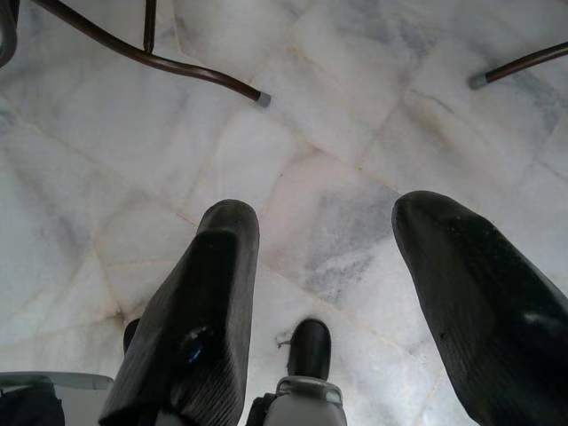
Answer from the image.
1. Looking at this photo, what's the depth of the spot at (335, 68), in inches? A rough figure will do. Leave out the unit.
28
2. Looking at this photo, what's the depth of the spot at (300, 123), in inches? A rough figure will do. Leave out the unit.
28
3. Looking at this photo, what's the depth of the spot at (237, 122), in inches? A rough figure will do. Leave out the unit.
28
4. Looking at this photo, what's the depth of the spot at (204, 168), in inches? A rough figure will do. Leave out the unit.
27
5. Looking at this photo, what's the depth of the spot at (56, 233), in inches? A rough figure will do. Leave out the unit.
27
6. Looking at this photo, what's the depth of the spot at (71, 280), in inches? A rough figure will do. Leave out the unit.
26
